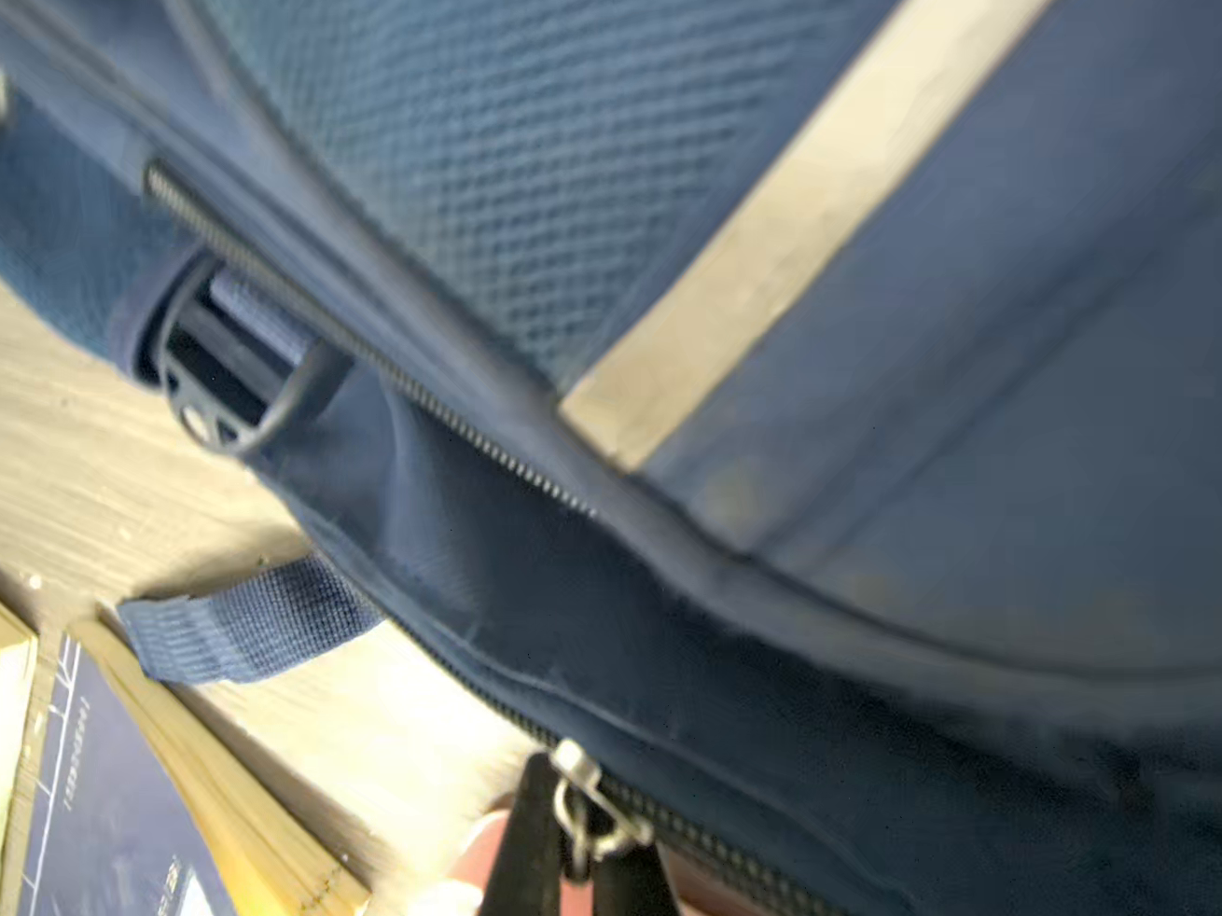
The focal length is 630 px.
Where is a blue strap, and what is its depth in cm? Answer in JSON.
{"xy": [240, 634], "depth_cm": 17.4}
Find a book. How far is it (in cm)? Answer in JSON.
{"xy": [177, 879], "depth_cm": 18.4}
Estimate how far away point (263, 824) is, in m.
0.18
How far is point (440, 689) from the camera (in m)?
0.16
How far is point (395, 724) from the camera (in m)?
0.17
